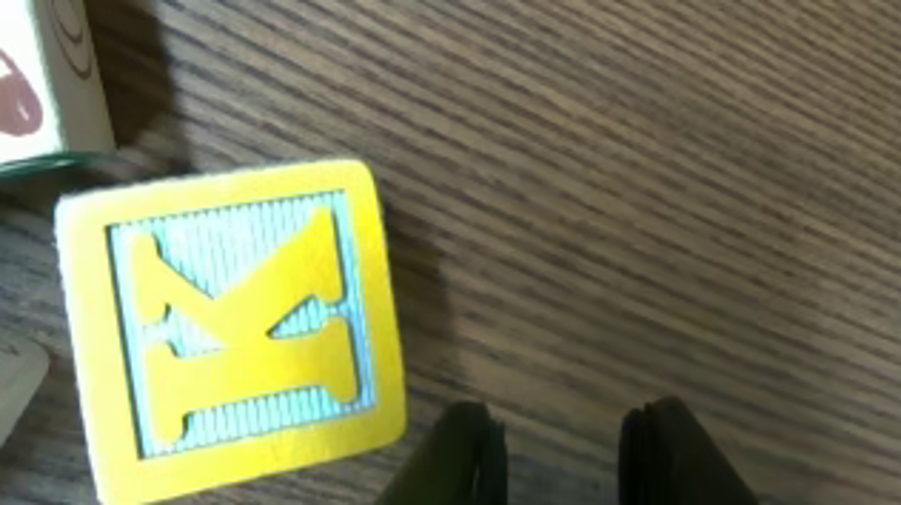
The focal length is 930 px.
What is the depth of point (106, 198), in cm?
8.7
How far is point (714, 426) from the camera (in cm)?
13.9
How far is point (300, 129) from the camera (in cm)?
12.2
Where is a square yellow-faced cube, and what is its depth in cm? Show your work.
Pixel: (223, 266)
Opposite edges: (76, 354), (392, 306)
Apparent size = √((392 − 76)² + (354 − 306)²) = 320 px
Physical size ≈ 2.9 cm
Depth = focal length × physical size / apparent size = 930 × 2.9 / 320 = 8.4 cm
